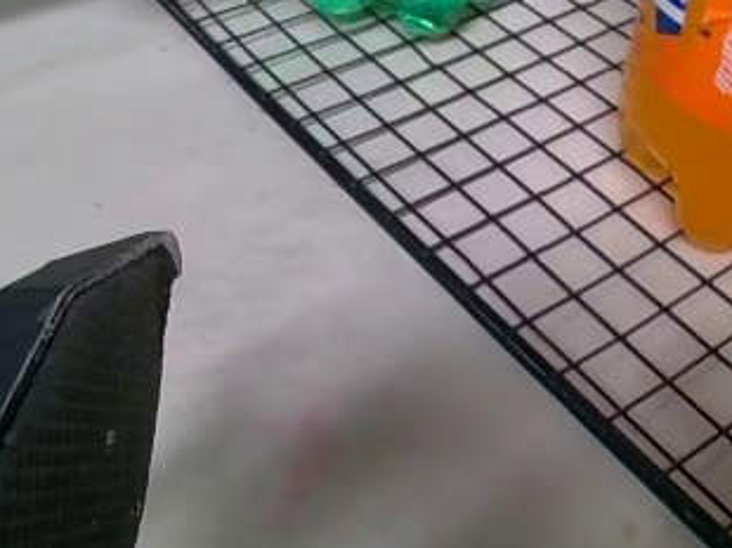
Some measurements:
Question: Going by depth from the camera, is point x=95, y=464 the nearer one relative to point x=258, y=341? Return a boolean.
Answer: True

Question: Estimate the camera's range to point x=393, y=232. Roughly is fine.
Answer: Approximately 19 cm.

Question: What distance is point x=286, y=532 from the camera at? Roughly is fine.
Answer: Approximately 15 cm.

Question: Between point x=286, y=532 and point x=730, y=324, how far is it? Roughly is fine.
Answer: Approximately 9 cm.

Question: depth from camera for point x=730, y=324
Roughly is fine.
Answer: Approximately 18 cm.

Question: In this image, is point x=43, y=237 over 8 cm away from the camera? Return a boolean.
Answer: True

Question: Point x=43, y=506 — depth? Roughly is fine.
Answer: Approximately 7 cm.

